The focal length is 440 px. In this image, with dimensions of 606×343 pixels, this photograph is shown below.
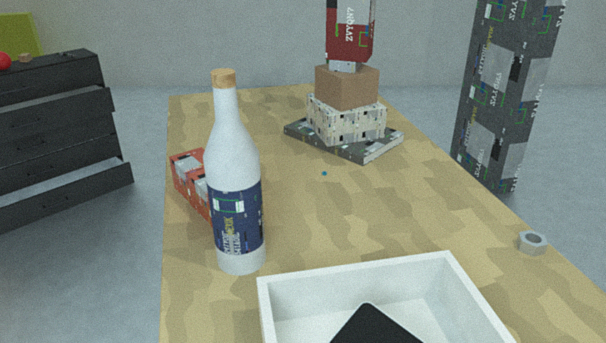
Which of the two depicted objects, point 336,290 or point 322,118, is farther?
point 322,118

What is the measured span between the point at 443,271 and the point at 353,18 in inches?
21.36

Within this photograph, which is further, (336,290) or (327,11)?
(327,11)

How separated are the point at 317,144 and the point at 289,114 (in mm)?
210

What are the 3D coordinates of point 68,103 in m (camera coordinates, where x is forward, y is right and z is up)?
(1.869, -0.998, 0.288)

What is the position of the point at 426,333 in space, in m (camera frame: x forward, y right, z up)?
(0.562, 0.159, -0.207)

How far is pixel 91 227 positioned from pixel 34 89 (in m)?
0.62

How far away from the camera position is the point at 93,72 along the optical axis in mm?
1954

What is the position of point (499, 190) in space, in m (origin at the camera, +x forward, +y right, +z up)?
(2.070, 0.930, -0.089)

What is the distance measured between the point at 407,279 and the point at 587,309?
0.25 metres

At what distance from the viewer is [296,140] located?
1.05m

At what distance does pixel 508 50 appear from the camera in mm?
1874

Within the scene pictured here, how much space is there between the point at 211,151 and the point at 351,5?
484 millimetres

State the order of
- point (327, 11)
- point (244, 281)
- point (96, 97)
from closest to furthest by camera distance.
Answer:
point (244, 281)
point (327, 11)
point (96, 97)

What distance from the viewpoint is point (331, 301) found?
0.58 metres

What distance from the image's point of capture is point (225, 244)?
63.3 cm

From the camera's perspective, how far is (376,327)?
0.48 m

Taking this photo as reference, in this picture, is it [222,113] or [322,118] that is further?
[322,118]

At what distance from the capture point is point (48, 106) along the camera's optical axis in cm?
181.5

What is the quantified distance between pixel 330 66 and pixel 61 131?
1510mm

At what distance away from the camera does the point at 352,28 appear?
0.90 m

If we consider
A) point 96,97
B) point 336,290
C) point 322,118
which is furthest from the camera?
point 96,97

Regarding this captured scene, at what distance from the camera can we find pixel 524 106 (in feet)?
6.11
